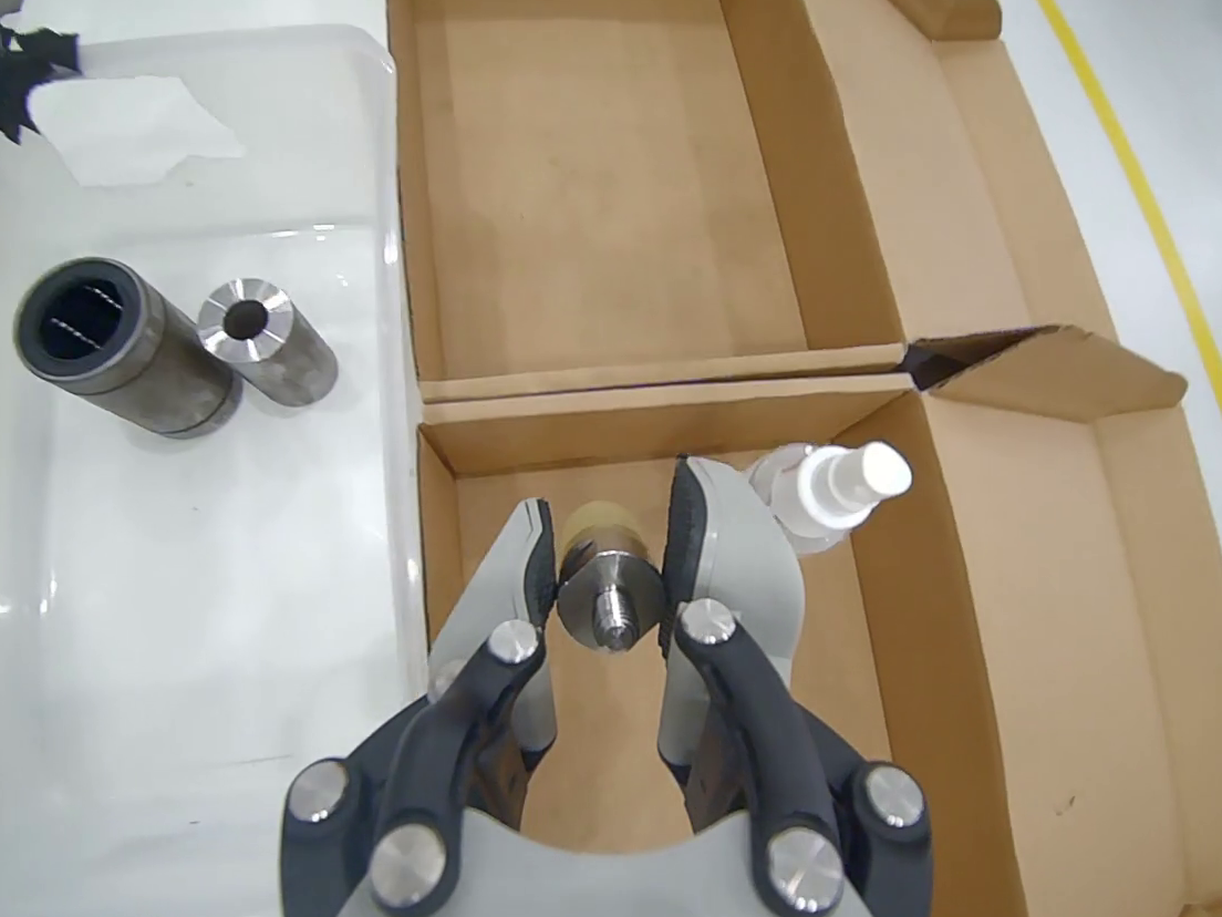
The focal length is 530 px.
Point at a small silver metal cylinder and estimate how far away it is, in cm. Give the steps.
Pixel: (252, 327)
Edge pixels: (244, 378), (295, 308)
Apparent size = √((295 - 244)² + (378 - 308)²) = 87 px
Real size ≈ 3.6 cm
Depth = focal length × real size / apparent size = 530 × 3.6 / 87 = 21.9 cm
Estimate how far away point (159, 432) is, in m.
0.234
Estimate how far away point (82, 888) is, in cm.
20.6
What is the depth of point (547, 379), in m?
0.207
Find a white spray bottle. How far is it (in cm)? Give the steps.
Pixel: (818, 493)
Edge pixels: (809, 444), (862, 523)
Apparent size = √((862 - 809)² + (523 - 444)²) = 95 px
Real size ≈ 2.9 cm
Depth = focal length × real size / apparent size = 530 × 2.9 / 95 = 16.2 cm
